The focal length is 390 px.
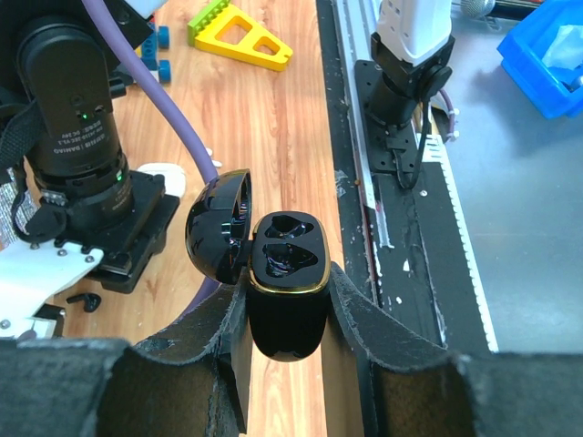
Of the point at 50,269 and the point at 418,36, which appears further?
the point at 418,36

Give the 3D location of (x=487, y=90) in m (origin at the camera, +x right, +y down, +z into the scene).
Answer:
(0.316, -0.206, 0.631)

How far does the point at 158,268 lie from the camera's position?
401 mm

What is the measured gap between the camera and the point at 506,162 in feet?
1.85

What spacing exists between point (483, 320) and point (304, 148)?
293 millimetres

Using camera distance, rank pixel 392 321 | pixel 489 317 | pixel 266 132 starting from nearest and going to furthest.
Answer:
pixel 392 321, pixel 489 317, pixel 266 132

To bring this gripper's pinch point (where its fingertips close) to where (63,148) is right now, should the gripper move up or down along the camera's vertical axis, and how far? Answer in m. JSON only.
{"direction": "up", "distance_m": 0.059}

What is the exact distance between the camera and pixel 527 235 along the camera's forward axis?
1.670 ft

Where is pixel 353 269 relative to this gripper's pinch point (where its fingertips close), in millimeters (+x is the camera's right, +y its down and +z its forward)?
(73, 41, 310)

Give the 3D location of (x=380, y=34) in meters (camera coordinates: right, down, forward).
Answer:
(0.096, -0.200, 0.427)

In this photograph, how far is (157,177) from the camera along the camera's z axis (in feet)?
1.10

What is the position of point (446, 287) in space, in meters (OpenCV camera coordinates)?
(0.179, 0.079, 0.451)

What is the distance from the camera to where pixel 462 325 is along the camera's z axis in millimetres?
432

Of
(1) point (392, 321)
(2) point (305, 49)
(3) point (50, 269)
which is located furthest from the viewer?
(2) point (305, 49)

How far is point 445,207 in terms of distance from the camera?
19.78 inches

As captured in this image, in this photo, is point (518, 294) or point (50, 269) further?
point (518, 294)

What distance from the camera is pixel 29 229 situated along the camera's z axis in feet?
0.86

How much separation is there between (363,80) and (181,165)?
0.962 ft

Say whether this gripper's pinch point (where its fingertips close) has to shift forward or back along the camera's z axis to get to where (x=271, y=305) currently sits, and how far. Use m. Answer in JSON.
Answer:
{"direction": "back", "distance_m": 0.052}

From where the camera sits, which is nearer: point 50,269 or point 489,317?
point 50,269

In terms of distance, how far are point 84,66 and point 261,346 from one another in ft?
0.51

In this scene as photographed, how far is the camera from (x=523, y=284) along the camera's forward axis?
0.47 metres

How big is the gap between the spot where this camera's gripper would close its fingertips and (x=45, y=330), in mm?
190

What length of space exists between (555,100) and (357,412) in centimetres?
68.0

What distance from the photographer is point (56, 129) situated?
0.667 ft

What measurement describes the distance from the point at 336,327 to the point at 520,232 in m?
0.50

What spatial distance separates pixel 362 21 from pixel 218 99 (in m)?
0.31
